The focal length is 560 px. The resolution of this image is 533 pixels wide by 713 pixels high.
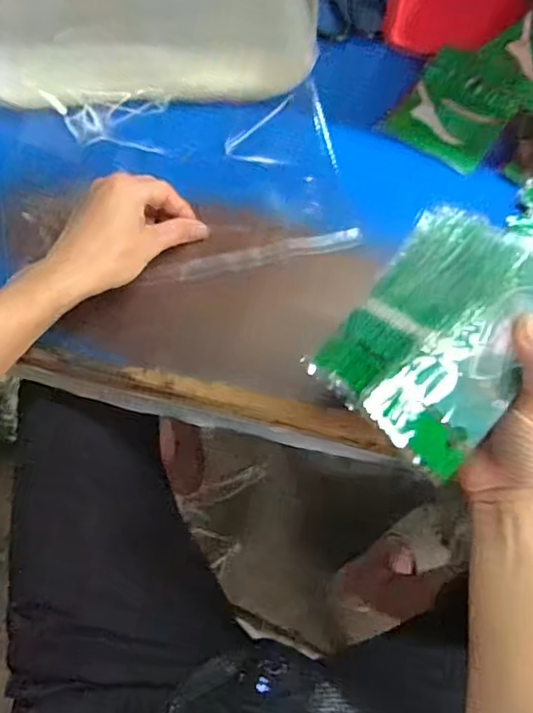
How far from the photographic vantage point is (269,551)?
108.3cm

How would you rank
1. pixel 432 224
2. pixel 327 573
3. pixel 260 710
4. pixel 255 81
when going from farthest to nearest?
pixel 327 573 > pixel 255 81 > pixel 260 710 > pixel 432 224

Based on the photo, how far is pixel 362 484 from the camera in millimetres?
1054

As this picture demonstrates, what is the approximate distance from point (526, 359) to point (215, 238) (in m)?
0.27

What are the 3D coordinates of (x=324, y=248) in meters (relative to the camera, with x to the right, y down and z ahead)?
(0.051, -0.095, 0.493)

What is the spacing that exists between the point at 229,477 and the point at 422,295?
0.81 metres

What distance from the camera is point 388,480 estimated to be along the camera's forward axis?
103.5cm

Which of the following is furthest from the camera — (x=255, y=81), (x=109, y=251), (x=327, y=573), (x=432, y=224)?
(x=327, y=573)

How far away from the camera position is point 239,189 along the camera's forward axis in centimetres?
52.7

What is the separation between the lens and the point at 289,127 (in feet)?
1.75

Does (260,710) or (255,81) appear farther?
(255,81)

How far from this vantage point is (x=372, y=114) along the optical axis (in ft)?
1.79

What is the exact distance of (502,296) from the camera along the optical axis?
1.072 ft

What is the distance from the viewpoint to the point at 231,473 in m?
1.09

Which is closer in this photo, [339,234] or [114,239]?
[114,239]

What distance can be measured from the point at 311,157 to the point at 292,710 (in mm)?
485

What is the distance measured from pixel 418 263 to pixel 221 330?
0.567 feet

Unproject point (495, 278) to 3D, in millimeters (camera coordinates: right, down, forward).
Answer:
(135, -46, 331)

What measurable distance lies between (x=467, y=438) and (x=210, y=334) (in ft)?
0.69

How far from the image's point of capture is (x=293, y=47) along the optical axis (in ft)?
1.84

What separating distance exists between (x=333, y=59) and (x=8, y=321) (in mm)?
410

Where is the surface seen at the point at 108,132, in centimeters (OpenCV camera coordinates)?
(-15.1, -21.2, 52.5)

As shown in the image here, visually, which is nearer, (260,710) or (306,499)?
(260,710)
